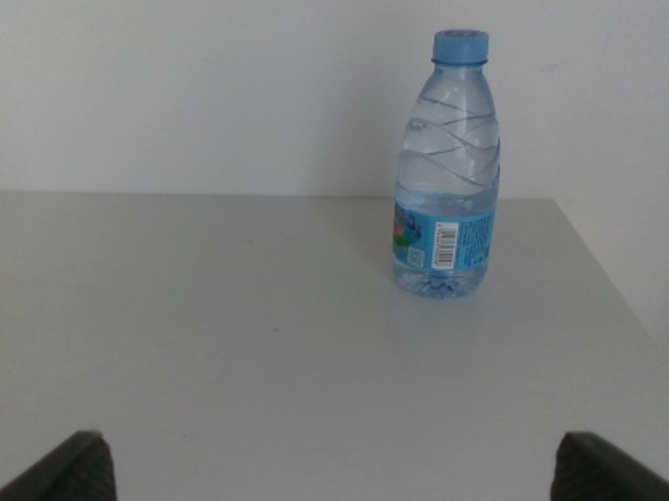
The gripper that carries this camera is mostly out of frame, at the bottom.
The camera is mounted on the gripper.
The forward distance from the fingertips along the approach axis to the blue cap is 0.337 m.
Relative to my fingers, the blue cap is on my right.
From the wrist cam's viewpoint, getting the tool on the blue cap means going up.
